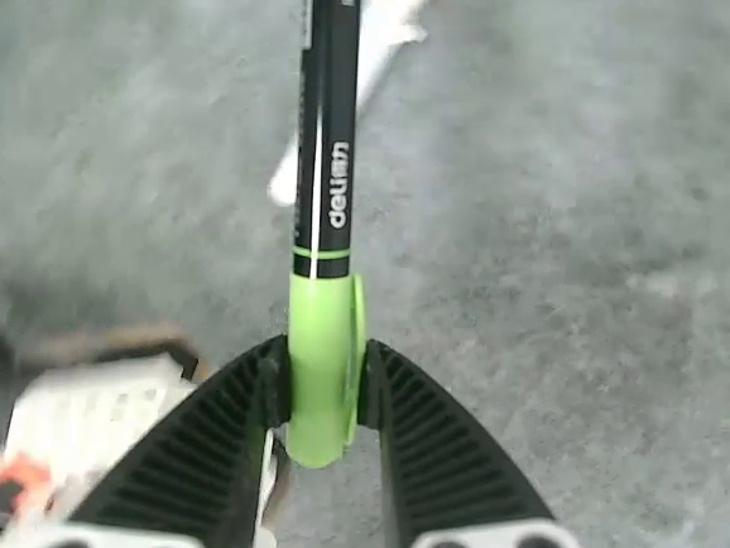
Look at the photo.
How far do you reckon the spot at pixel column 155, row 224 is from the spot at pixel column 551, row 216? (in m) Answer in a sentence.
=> A string stretched from the spot at pixel column 155, row 224 to the spot at pixel column 551, row 216 would measure 0.139 m.
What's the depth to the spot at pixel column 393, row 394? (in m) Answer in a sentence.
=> Measured from the camera, the spot at pixel column 393, row 394 is 0.114 m away.
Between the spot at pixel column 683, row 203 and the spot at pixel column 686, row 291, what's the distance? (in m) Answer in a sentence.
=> The vector from the spot at pixel column 683, row 203 to the spot at pixel column 686, row 291 has a length of 0.035 m.
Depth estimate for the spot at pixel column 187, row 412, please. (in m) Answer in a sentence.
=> The distance from the camera to the spot at pixel column 187, row 412 is 0.103 m.
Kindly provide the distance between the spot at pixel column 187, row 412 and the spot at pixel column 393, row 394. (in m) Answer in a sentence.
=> Measured in 3D, the distance from the spot at pixel column 187, row 412 to the spot at pixel column 393, row 394 is 0.039 m.
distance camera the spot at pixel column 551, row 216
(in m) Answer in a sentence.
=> The spot at pixel column 551, row 216 has a depth from the camera of 0.204 m.
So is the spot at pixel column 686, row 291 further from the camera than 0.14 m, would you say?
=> Yes.
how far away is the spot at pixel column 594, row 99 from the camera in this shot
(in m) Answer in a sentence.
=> The camera sees the spot at pixel column 594, row 99 at a depth of 0.191 m.
